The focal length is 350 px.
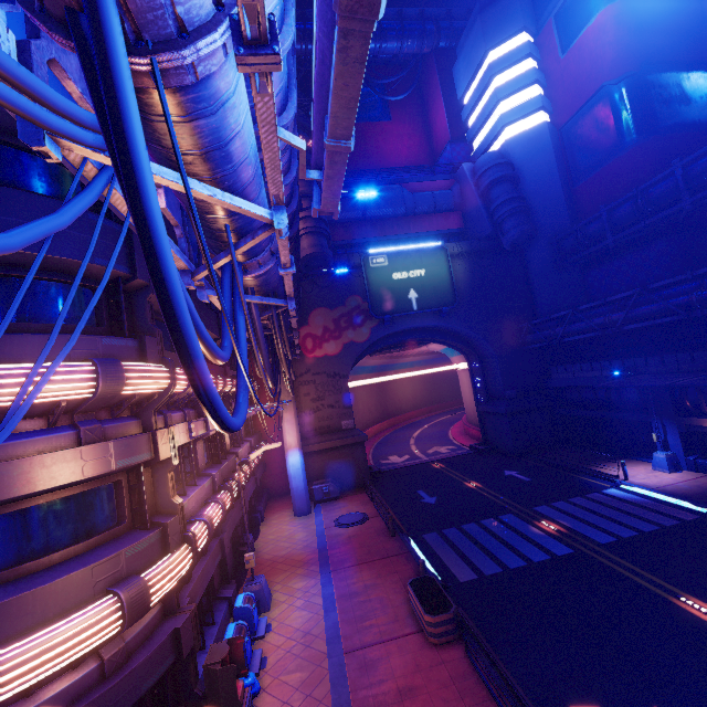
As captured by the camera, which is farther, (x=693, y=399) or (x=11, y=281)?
(x=693, y=399)

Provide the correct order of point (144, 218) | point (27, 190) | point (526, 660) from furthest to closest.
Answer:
point (526, 660), point (27, 190), point (144, 218)

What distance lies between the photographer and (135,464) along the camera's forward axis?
825cm

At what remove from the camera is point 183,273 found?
6.79 m

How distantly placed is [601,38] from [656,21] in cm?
353

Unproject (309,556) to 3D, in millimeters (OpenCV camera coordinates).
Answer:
(-2160, 10035, 17500)

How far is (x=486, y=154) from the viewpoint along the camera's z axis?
99.1ft

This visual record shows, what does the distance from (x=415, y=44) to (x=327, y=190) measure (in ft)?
156

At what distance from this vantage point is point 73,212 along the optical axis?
2.93 metres

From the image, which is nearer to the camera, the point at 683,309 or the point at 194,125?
the point at 194,125

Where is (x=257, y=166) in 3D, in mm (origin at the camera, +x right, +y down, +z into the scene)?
(-1377, -2698, 5094)

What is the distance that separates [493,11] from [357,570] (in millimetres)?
46062

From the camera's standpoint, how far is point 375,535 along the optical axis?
61.1 ft

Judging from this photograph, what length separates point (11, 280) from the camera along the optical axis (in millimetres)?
7438

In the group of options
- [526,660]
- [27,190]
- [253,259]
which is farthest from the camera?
[526,660]

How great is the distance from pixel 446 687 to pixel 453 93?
161ft

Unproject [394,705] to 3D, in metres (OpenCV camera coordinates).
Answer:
(1.03, 8.76, 8.80)

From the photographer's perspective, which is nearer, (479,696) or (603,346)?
(479,696)

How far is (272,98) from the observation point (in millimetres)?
3246

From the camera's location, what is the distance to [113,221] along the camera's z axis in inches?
350

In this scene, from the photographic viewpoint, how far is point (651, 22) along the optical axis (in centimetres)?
2470

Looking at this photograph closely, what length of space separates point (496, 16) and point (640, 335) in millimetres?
31624

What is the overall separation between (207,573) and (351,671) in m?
5.38
